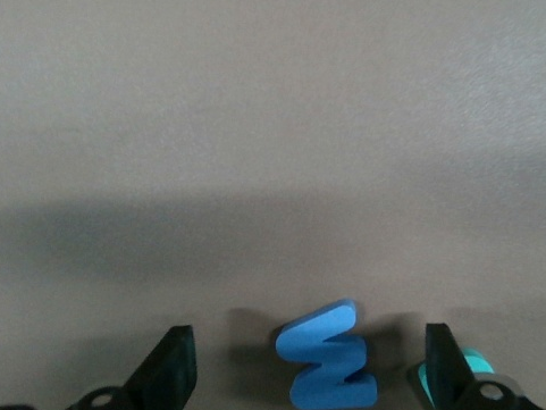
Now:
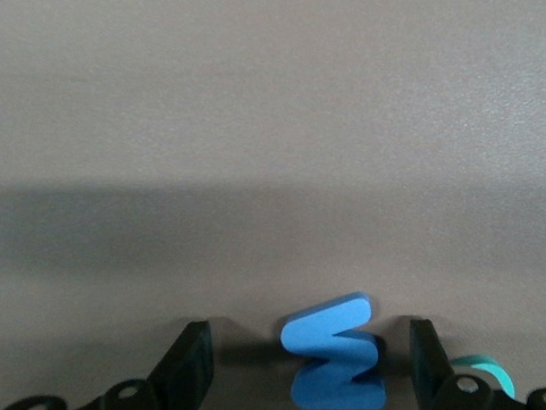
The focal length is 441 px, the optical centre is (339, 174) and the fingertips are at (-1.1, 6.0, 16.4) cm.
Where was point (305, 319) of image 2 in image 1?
[296, 328]
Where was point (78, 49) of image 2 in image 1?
[69, 101]
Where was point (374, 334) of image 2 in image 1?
[364, 335]
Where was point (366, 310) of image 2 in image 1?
[351, 316]
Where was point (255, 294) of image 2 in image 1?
[250, 295]
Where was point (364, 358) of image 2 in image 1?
[354, 360]
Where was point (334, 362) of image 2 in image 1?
[326, 366]
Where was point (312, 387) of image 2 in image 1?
[309, 390]
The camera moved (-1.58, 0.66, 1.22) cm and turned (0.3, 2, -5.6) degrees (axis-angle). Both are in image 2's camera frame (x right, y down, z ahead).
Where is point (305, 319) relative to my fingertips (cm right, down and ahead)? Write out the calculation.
Match in image 1: (296, 328)
Lens distortion: small
Corrected for the turn = (296, 328) rotated by (-0.3, -2, 5.6) degrees = (265, 326)
Disparity in x = 265 - 305 = -40 px
Pixels from centre = 265 - 339 = -74 px
Depth = (focal length * move right - pixels from centre * move ahead) / disparity = (441 * (-1.58) - (-74) * 1.22) / (-40) = (-696.78 - (-90.28)) / (-40) = -606.5 / (-40) = 15.2 cm
Right of the camera = (x - centre x) * depth / focal length = (305 - 339) * 15.2 / 441 = -1.2 cm
Down from the camera = (y - centre y) * depth / focal length = (319 - 174) * 15.2 / 441 = 5.0 cm
Offset = (right, down, depth) - fingertips = (-1.2, 5.0, 15.2) - (-1.1, 6.0, 16.4) = (-0.1, -1.0, -1.2) cm
Between the fingers? maybe
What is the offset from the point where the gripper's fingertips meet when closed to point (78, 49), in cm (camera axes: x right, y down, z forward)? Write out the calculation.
Match in image 1: (69, 101)
Lens distortion: small
Corrected for the turn = (69, 101) rotated by (-0.3, -2, 5.6) degrees = (56, 74)
Disparity in y = 74 - 49 = 25 px
Pixels from centre = 74 - 174 = -100 px
Depth = (focal length * move down - pixels from centre * move ahead) / disparity = (441 * 0.66 - (-100) * 1.22) / 25 = (291.06 - (-122)) / 25 = 413.06 / 25 = 16.5 cm
Right of the camera = (x - centre x) * depth / focal length = (78 - 339) * 16.5 / 441 = -9.8 cm
Down from the camera = (y - centre y) * depth / focal length = (49 - 174) * 16.5 / 441 = -4.7 cm
Offset = (right, down, depth) - fingertips = (-9.8, -4.7, 16.5) - (-1.1, 6.0, 16.4) = (-8.7, -10.7, 0.1) cm
Between the fingers? no
